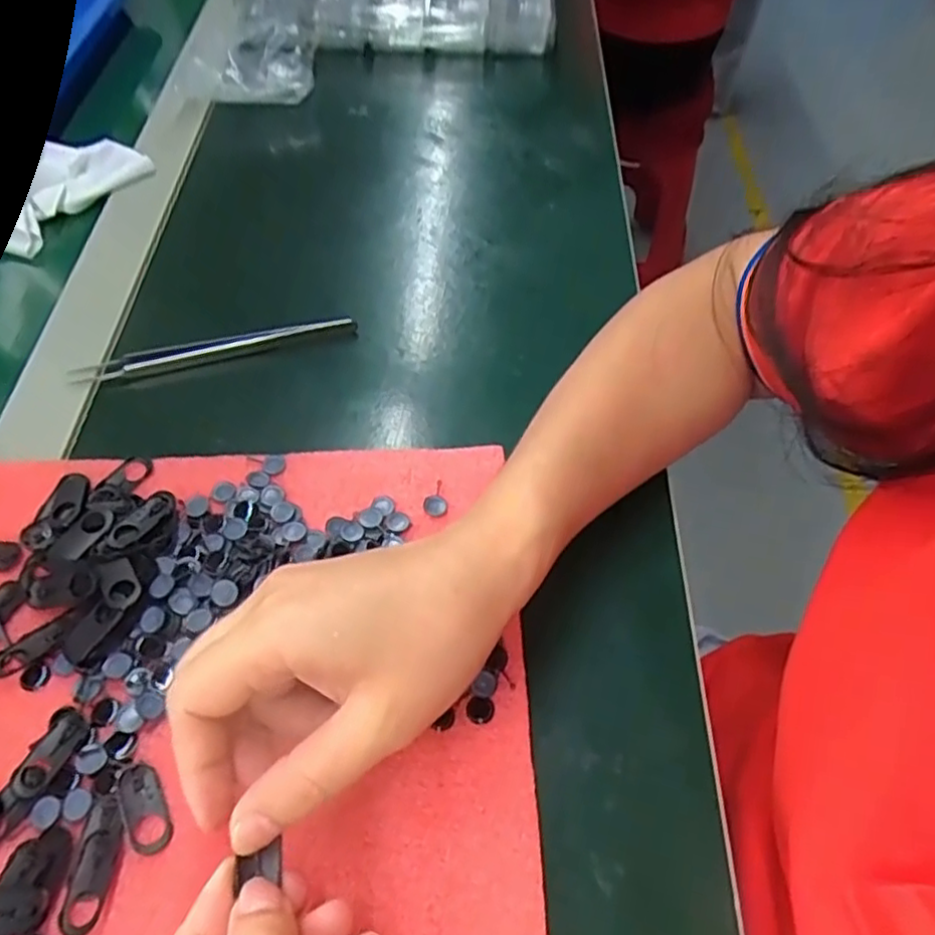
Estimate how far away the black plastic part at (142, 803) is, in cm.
25.0
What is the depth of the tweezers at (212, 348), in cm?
38.0
